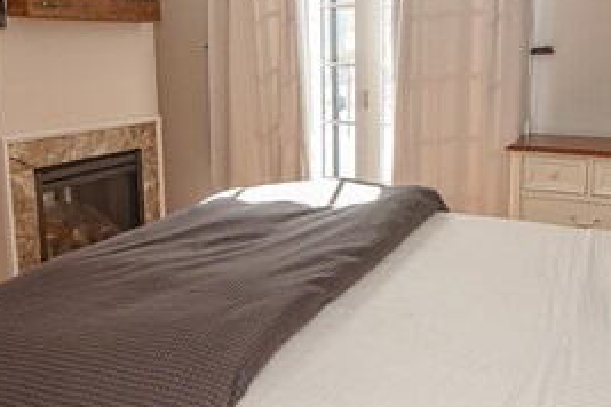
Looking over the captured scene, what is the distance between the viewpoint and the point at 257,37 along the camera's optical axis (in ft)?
12.8

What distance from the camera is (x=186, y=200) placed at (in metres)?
4.50

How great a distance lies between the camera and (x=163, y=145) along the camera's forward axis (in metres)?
4.40

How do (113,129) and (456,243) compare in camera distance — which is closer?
(456,243)

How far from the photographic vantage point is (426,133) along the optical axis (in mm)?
3552

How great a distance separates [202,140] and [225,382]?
3338 millimetres

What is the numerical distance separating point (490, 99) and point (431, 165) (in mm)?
484

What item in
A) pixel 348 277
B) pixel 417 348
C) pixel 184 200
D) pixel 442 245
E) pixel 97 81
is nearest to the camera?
pixel 417 348

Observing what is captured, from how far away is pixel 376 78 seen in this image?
377 centimetres

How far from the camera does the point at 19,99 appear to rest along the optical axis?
3.26 meters

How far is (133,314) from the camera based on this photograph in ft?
4.75

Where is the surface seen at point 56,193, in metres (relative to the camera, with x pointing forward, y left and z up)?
(3.56, 1.26, 0.07)

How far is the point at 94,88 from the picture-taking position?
3.64m

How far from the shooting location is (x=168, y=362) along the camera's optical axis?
4.04 ft

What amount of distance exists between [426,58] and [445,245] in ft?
5.75

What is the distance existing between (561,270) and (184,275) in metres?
1.00

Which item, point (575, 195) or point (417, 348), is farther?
point (575, 195)

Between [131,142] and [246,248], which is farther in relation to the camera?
[131,142]

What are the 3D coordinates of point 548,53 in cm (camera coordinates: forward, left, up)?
(328, -127, 78)

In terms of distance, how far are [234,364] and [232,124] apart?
3.00 m

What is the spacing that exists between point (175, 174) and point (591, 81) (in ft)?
8.78

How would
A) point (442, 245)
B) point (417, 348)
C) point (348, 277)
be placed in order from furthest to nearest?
point (442, 245) → point (348, 277) → point (417, 348)

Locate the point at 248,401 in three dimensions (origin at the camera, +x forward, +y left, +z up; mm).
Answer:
(1179, 92, -336)
